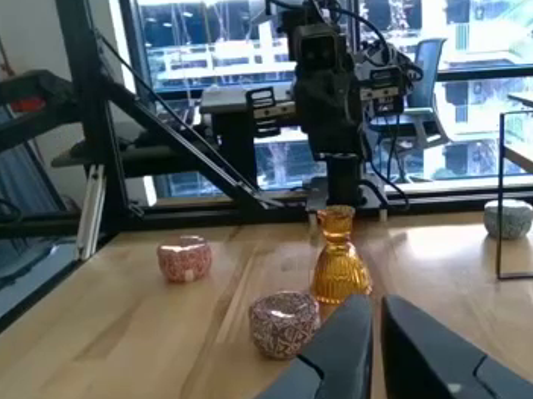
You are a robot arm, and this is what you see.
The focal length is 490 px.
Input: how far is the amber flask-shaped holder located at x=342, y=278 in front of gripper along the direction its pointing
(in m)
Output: In the pointing direction, the distance still to close between the jaws and the amber flask-shaped holder located at x=342, y=278 is 0.366m.
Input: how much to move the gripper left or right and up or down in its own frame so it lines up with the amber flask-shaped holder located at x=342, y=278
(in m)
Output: The sideways and vertical offset from the gripper's axis to the amber flask-shaped holder located at x=342, y=278 is 0.005m left and 0.174m down.
